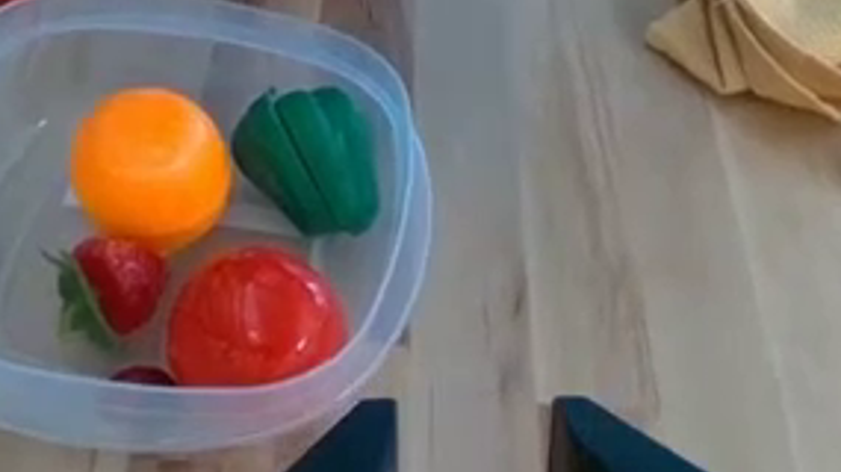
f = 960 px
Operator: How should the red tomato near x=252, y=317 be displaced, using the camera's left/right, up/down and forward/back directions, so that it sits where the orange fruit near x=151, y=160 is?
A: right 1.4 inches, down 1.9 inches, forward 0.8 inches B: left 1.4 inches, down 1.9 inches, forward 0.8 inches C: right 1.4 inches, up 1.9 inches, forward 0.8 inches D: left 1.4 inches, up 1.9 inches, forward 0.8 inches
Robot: D
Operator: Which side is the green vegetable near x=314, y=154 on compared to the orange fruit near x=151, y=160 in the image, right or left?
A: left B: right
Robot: B
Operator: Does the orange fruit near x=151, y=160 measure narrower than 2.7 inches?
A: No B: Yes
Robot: B
